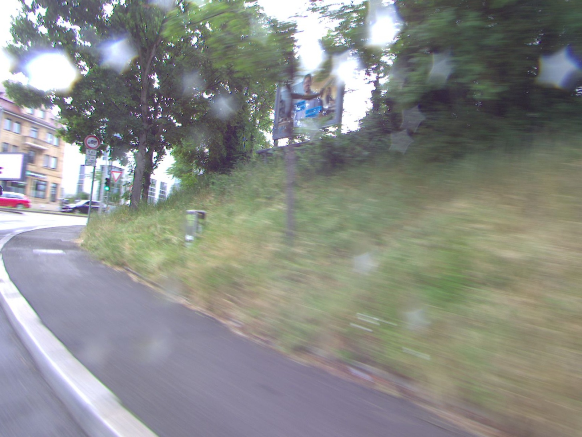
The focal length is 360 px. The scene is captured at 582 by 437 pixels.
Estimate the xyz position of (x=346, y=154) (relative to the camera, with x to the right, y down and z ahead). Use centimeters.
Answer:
(163, -181, 1059)

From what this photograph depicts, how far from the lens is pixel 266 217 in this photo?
25.5ft

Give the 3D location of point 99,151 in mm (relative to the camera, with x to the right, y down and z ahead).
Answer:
(-9187, -3066, 17455)

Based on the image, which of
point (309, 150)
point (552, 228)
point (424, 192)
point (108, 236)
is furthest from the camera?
point (309, 150)

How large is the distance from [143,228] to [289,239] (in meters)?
6.04

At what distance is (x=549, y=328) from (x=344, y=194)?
17.6 feet

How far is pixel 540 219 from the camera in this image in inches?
198

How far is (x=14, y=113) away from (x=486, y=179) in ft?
189

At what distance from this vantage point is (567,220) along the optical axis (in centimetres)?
460

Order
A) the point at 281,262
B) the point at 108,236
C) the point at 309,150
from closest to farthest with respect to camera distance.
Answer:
the point at 281,262
the point at 108,236
the point at 309,150

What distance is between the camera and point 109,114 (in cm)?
1541

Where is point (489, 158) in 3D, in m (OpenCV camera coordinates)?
(3.52, -1.02, 6.35)

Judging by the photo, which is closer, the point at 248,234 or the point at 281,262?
the point at 281,262

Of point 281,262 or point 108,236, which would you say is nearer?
point 281,262

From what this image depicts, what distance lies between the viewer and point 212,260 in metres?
6.80

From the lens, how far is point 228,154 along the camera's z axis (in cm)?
2196

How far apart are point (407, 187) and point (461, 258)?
3235 millimetres

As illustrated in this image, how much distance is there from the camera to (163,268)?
21.9 ft

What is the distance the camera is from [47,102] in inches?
538

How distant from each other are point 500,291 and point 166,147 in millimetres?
20260

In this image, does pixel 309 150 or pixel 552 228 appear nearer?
pixel 552 228

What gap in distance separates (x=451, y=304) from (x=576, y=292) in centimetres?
116

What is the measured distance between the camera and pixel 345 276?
468 centimetres
